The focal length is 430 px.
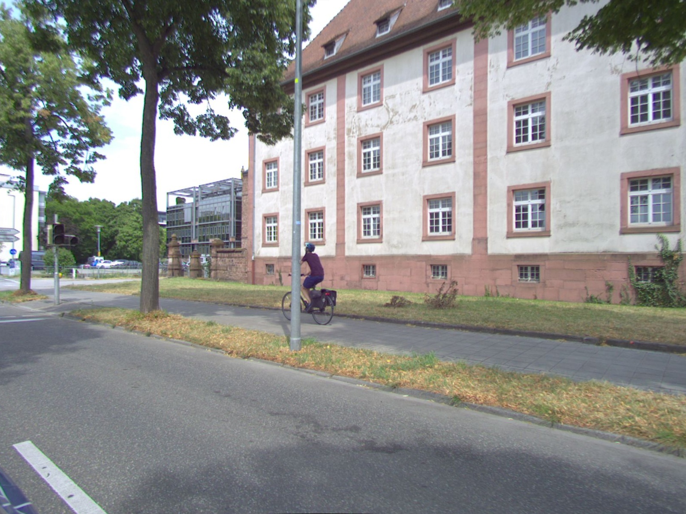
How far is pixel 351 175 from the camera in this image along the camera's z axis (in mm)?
22205

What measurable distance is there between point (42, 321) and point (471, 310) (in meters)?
11.3

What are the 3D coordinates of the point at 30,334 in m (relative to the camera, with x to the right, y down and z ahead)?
(-6.59, 1.59, 8.79)

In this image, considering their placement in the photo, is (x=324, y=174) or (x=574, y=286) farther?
(x=324, y=174)

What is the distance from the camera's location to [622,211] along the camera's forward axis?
14.9m

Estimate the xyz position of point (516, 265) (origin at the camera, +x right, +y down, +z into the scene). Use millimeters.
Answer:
(6751, 335, 16965)

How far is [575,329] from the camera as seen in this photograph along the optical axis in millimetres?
7947

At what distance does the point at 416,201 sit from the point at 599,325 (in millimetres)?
12079

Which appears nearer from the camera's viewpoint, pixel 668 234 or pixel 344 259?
pixel 668 234

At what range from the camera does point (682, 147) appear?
13.9 m

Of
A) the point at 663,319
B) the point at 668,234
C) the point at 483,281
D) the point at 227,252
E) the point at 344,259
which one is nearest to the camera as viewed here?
the point at 663,319

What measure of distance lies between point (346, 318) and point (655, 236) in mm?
10961

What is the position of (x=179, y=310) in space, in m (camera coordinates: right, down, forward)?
(-4.80, 1.54, 12.41)

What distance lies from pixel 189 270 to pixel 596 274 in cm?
2590

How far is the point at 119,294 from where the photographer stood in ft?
61.6

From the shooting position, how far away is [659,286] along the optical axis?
1416cm

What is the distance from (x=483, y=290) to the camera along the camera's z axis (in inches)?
699

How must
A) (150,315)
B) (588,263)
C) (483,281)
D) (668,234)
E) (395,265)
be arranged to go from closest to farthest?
(150,315)
(668,234)
(588,263)
(483,281)
(395,265)

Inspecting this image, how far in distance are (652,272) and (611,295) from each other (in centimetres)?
138

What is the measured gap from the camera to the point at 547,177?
16.3 m

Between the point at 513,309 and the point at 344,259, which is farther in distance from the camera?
the point at 344,259

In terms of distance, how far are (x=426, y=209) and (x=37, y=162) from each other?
18223 mm

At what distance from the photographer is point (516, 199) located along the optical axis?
673 inches
